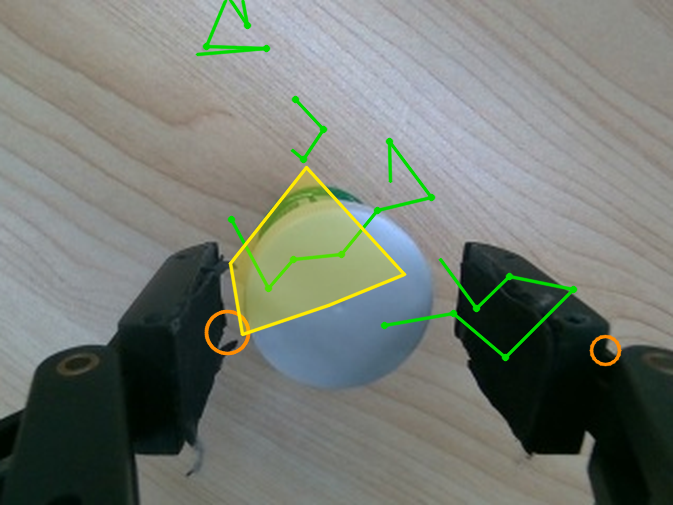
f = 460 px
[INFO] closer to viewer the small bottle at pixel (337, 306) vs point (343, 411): small bottle at pixel (337, 306)
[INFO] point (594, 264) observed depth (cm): 16
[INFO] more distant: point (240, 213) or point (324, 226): point (240, 213)
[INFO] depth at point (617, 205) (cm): 16
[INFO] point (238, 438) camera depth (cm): 16
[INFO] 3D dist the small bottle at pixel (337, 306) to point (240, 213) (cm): 6
